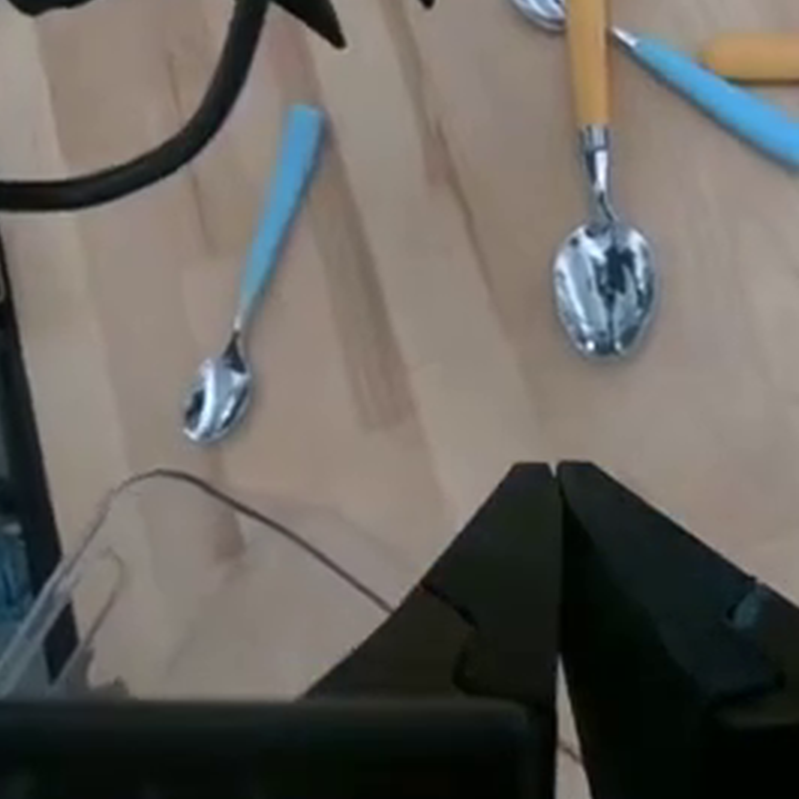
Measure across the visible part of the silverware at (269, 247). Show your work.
Actual size ≈ 15.7 cm
Edges: (205, 441), (315, 111)
Size in pixels = sqrt((315 - 205)^2 + (441 - 111)^2) = 348 px
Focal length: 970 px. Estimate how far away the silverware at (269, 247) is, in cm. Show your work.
Distance = focal length * actual size / size in pixels = 970 * 15.7 / 348 = 43.8 cm
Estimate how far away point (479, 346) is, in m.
0.409
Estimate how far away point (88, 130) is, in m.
0.485
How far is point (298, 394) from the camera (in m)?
0.430
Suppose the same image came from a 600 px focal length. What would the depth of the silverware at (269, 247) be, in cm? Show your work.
Distance = focal length * actual size / size in pixels = 600 * 15.7 / 348 = 27.1 cm
